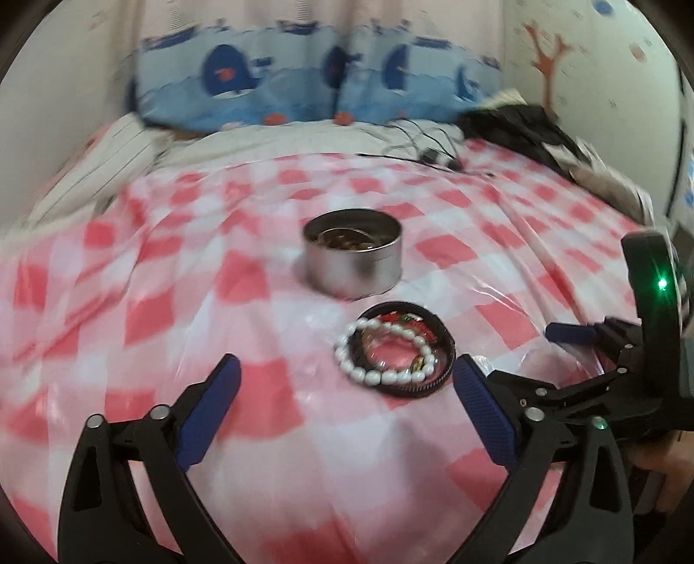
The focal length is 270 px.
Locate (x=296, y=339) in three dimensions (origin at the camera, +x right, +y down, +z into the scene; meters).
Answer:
(-0.034, 0.039, 0.181)

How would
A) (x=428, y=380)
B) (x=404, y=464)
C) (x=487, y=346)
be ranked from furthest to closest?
(x=487, y=346)
(x=428, y=380)
(x=404, y=464)

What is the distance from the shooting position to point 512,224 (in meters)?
0.343

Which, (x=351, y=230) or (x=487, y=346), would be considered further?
(x=351, y=230)

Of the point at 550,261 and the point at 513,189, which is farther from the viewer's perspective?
the point at 513,189

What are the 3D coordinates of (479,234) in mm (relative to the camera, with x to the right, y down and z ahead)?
(172, -62, 307)

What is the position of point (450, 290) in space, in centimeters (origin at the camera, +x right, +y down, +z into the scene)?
(9.8, 0.7, 23.7)

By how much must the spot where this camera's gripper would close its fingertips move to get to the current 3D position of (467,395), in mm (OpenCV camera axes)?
(51, 12, -34)

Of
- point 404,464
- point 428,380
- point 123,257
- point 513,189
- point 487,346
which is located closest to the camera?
point 404,464

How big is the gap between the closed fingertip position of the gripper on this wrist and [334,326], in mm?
70

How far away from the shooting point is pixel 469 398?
0.095 metres

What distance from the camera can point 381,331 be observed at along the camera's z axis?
0.651ft

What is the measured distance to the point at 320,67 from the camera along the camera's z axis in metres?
0.799

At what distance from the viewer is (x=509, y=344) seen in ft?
0.606

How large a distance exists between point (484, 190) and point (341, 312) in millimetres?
403

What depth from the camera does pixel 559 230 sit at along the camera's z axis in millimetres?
329

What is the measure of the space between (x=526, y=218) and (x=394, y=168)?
0.982 ft

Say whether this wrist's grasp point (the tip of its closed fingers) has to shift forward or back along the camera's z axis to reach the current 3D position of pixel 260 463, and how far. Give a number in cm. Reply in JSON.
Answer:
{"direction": "back", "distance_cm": 2.3}

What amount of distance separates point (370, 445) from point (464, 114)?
977mm

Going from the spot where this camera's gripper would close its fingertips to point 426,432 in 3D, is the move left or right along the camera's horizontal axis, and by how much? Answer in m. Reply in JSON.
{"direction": "right", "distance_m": 0.048}

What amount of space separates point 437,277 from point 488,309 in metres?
0.060

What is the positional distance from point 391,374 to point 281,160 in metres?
0.517

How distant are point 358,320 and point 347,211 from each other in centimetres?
14.1

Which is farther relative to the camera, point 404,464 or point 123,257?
point 123,257

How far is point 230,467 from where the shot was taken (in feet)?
0.338

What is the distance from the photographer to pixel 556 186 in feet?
1.553

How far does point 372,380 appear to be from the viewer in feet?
0.524
